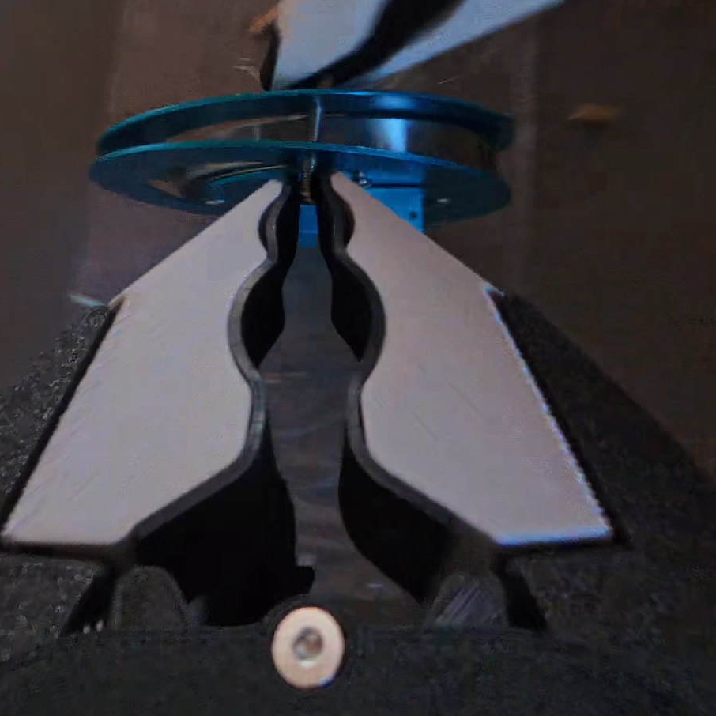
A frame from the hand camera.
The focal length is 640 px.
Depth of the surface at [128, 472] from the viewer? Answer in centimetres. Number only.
7.2
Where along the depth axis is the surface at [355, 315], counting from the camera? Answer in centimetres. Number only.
10.7
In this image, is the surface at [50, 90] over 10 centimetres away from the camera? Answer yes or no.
Yes.
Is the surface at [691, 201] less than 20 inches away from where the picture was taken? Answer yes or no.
Yes.
